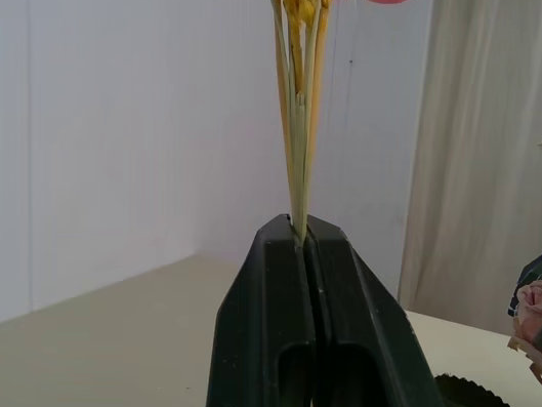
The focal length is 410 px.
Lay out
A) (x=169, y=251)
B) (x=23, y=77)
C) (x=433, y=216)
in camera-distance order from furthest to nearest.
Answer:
(x=433, y=216), (x=169, y=251), (x=23, y=77)

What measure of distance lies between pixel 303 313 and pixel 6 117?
55.0 cm

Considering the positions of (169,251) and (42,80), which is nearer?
(42,80)

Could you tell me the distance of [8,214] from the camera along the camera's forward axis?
1.651 ft

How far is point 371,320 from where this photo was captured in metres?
0.063

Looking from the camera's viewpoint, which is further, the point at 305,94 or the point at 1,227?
the point at 1,227

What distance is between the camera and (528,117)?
1.216 m

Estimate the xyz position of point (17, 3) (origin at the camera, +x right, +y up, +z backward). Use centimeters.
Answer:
(-30.8, 24.4, -47.2)

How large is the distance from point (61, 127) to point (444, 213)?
1188 millimetres

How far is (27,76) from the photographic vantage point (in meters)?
0.496

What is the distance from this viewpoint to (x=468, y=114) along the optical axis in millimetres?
1289

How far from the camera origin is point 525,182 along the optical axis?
123.6 centimetres

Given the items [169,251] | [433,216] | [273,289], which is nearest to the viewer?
[273,289]

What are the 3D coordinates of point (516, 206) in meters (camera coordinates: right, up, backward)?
(0.749, -0.009, -1.253)

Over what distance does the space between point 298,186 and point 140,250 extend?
2.271 feet

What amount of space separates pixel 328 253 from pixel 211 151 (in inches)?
31.65

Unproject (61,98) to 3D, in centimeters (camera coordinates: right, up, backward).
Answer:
(-28.9, 14.5, -54.4)

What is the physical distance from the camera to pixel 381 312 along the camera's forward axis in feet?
0.214

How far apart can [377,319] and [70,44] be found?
60.7cm

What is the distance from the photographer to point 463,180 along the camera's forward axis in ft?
4.316

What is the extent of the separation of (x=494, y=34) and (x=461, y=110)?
237 mm

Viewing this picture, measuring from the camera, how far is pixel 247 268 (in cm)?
7.3

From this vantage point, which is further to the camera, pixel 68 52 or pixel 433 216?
pixel 433 216
